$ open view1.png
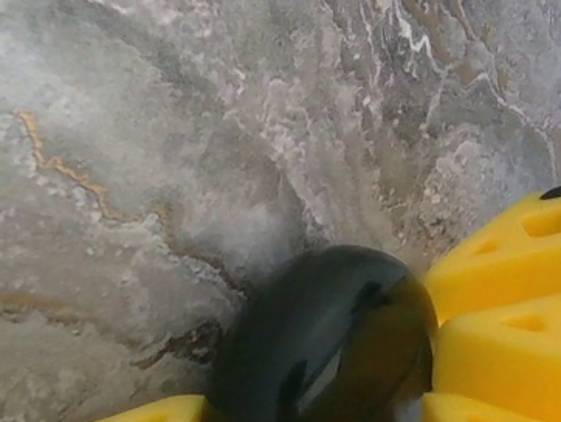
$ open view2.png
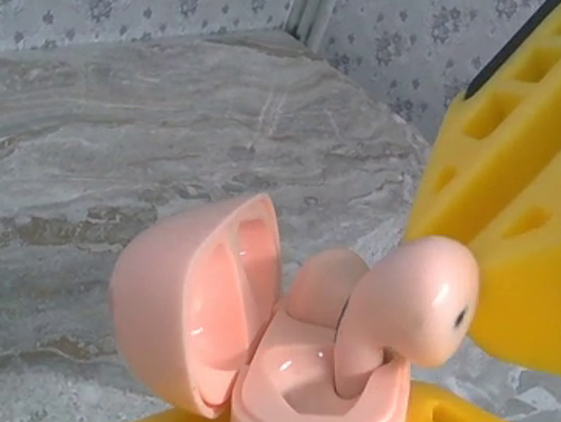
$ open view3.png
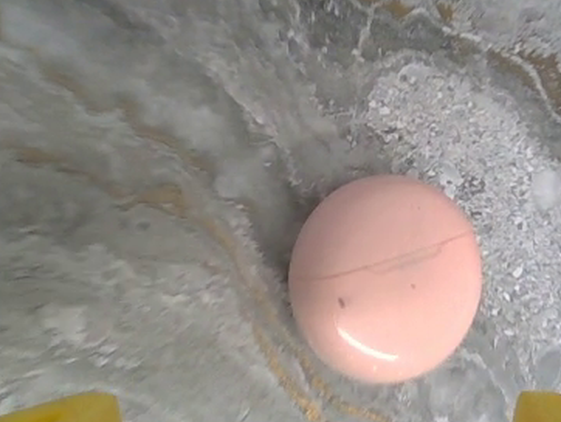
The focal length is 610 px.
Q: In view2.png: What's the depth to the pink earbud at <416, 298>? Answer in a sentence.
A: From where the picture was taken, the pink earbud at <416, 298> is about 2.6 in away.
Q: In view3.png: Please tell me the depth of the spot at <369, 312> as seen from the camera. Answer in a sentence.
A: The camera is separated from the spot at <369, 312> by 5.2 in.
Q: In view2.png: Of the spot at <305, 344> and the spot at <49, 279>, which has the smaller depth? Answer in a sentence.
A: Depth-wise, of the spot at <305, 344> and the spot at <49, 279>, the nearer is the spot at <305, 344>.
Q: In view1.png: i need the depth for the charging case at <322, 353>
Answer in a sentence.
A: The charging case at <322, 353> appears at a camera distance of 3.2 in.
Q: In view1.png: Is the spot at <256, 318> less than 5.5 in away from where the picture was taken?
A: yep
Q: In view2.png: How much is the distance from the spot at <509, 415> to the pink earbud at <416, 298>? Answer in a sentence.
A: Taking depth into account, the spot at <509, 415> and the pink earbud at <416, 298> are 15.7 in apart.
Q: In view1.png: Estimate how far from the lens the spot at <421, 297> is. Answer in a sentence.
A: From where the picture was taken, the spot at <421, 297> is about 3.9 in away.
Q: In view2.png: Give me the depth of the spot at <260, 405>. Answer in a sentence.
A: In camera coordinates, the spot at <260, 405> has a depth of 2.6 in.
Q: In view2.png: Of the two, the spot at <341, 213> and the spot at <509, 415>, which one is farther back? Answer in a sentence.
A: Of the pair the spot at <341, 213> and the spot at <509, 415>, the one farther out is the spot at <341, 213>.
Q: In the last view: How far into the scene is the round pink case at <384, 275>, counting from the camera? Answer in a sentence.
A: The depth of the round pink case at <384, 275> is 5.3 in.
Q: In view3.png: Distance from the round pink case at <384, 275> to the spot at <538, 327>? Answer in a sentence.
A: Measured in 3D, the distance from the spot at <538, 327> to the round pink case at <384, 275> is 3.0 in.
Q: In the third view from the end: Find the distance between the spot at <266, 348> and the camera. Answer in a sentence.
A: The camera depth at the spot at <266, 348> is 3.2 in.
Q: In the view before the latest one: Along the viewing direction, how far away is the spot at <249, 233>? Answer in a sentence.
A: Measured from the camera, the spot at <249, 233> is 3.2 in away.
